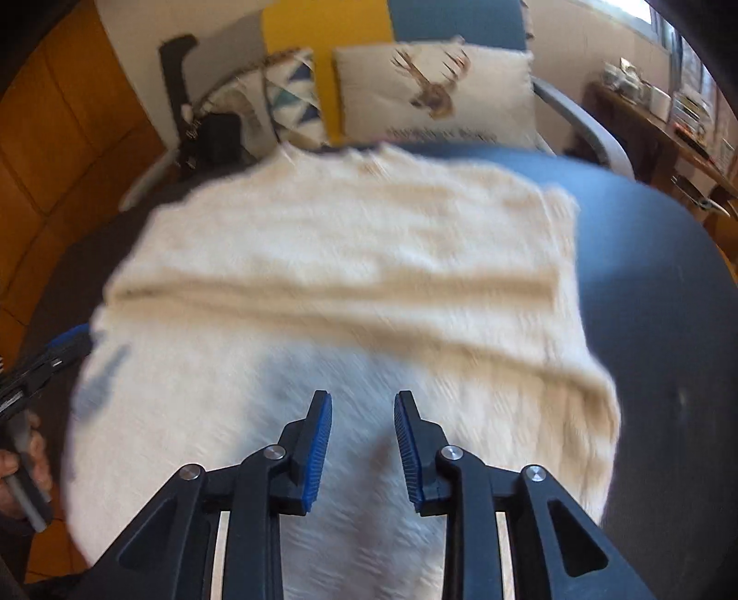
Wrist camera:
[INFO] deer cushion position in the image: (438, 93)
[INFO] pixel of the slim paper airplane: Not in view.
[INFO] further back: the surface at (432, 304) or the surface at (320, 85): surface at (320, 85)
